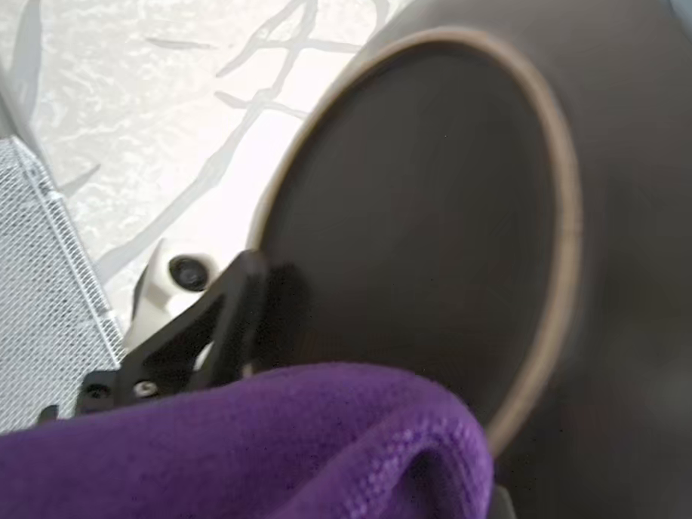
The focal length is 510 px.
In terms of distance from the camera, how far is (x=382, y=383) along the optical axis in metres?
0.09

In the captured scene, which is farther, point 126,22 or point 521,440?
point 126,22

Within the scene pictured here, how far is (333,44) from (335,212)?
2.015 feet

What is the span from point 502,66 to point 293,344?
0.356 feet

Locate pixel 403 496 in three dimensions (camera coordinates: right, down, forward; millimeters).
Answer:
(9, 33, 77)

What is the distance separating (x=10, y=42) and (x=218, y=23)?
209mm

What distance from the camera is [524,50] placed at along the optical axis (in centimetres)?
12.8

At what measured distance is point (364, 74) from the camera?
6.80 inches

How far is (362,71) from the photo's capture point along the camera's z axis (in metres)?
0.17

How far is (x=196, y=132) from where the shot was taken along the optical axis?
67.1 cm

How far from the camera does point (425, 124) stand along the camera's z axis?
5.86 inches

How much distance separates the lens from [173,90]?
0.67 meters

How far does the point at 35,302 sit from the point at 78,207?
10.5 centimetres

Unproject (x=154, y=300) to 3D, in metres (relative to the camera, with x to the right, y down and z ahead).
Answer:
(-0.082, 0.016, 0.258)

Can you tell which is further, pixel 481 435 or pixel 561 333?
pixel 561 333

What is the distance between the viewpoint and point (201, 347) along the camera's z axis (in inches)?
8.41

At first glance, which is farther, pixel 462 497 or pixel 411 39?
pixel 411 39

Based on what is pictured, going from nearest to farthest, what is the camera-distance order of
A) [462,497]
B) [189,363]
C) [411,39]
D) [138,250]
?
[462,497] → [411,39] → [189,363] → [138,250]

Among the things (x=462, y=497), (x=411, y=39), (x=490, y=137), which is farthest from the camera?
(x=411, y=39)

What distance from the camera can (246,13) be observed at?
69.2cm

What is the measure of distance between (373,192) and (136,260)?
0.54 metres

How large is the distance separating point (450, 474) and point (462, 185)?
0.08 metres

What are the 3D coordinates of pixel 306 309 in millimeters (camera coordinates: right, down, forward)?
(-11, 15, 178)
